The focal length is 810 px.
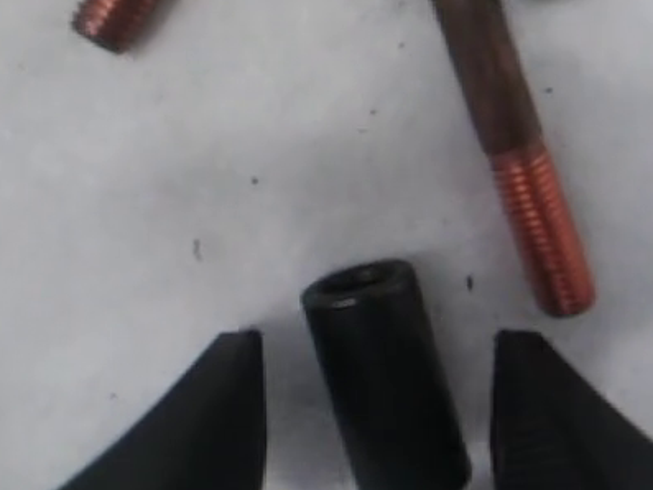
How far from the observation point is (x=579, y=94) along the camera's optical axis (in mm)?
126

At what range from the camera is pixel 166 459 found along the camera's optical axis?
0.278 ft

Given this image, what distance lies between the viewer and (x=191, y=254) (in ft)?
0.412

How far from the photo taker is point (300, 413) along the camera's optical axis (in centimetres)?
13.2

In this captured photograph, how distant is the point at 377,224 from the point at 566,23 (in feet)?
0.143

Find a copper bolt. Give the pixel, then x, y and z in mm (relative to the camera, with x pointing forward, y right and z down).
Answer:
(486, 76), at (114, 23, -24)

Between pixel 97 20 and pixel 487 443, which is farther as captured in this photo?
pixel 487 443

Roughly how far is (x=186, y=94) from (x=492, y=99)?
0.045m

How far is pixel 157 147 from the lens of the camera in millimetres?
122

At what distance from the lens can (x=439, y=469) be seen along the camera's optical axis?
117mm

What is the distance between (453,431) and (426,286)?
0.075 ft

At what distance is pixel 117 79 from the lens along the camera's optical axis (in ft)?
0.392

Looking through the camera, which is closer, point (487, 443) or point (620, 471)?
point (620, 471)

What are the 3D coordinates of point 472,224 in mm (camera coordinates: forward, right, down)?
(128, 23, -3)

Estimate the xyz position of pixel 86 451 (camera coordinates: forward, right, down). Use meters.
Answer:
(0.130, -0.036, 0.031)

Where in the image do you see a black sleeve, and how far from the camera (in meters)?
(387, 387), 0.115 meters

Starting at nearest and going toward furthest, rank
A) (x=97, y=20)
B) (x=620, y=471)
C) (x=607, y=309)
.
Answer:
(x=620, y=471) → (x=97, y=20) → (x=607, y=309)

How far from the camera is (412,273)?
0.394ft
